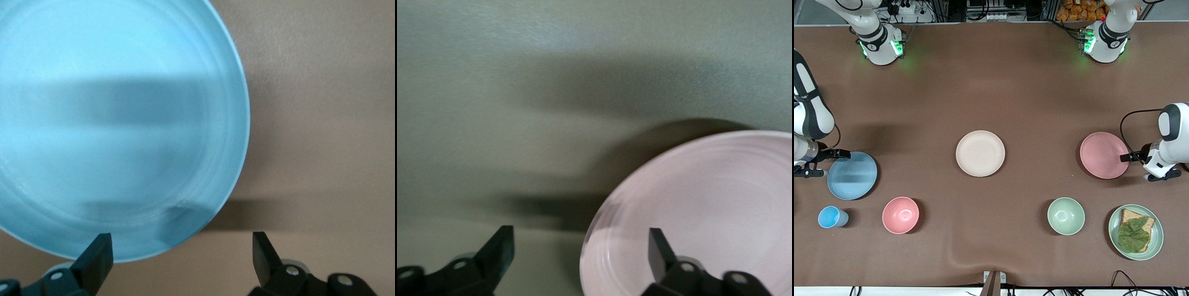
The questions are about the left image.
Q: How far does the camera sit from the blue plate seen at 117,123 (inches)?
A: 6.3 in
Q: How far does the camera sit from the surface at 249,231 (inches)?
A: 7.1 in
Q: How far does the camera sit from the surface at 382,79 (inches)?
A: 5.7 in
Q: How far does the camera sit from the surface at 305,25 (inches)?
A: 5.5 in
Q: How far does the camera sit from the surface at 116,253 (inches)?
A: 6.8 in
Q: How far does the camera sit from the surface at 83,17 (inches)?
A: 5.6 in
